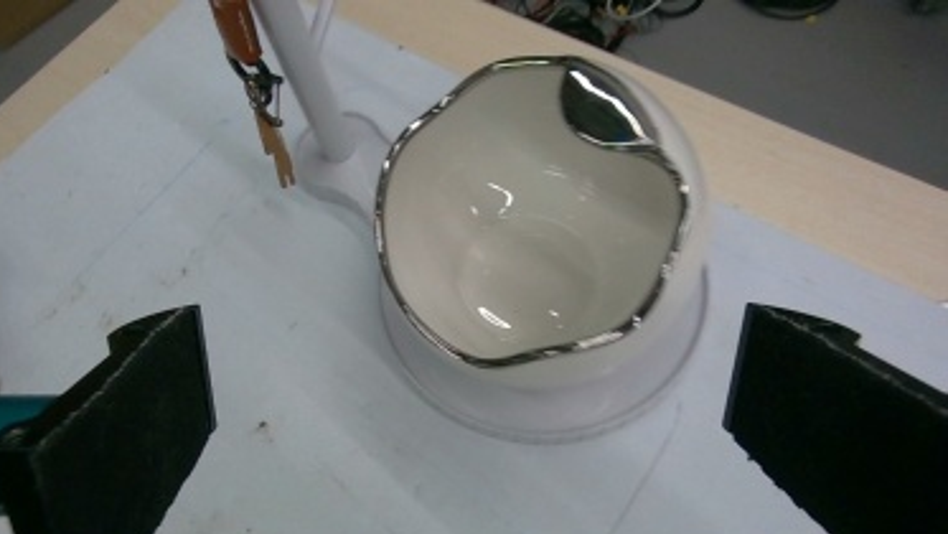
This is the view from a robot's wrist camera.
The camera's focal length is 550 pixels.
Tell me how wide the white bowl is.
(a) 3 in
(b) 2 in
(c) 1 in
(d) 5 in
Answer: d
